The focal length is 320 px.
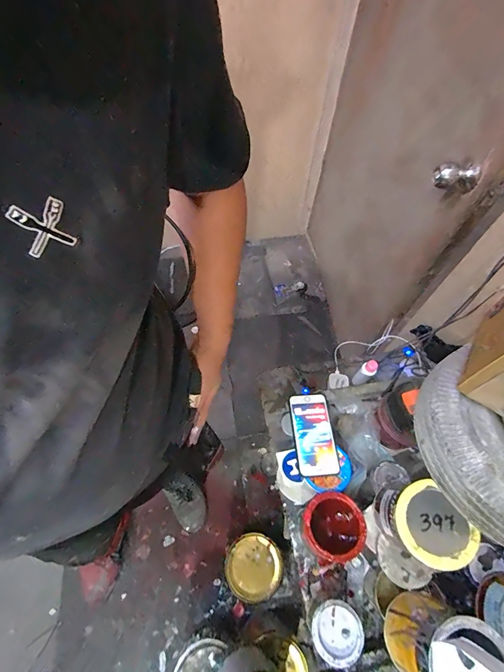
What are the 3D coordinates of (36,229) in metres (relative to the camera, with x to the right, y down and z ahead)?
(-0.099, -0.049, 0.149)

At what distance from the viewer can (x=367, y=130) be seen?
1163 mm

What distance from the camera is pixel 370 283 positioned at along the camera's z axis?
1153 millimetres

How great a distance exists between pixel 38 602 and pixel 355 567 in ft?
3.359

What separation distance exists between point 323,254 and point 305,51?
2.704 ft

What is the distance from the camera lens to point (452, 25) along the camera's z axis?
779 millimetres

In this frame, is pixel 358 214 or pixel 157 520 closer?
pixel 157 520

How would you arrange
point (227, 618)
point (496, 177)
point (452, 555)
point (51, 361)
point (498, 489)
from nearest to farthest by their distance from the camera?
1. point (51, 361)
2. point (498, 489)
3. point (452, 555)
4. point (496, 177)
5. point (227, 618)

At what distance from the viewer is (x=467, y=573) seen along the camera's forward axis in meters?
0.539

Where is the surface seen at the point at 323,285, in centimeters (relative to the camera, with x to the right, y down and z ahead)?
(37.8, -26.9, 172.2)

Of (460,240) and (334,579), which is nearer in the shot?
(334,579)

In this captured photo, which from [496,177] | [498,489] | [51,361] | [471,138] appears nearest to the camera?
[51,361]

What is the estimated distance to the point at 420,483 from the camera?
0.472m

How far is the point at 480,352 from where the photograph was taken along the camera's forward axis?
0.334m

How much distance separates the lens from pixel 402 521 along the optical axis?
0.457 meters

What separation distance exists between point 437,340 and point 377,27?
1015 millimetres

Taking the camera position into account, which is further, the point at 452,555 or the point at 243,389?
the point at 243,389

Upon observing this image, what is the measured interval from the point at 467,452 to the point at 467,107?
759 mm

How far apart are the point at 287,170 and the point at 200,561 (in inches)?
69.16

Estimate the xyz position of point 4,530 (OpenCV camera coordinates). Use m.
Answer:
(-0.187, 0.147, 0.245)

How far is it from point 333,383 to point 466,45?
0.823 metres

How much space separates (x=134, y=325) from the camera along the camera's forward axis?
0.236 m

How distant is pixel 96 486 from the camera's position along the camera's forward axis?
0.279m
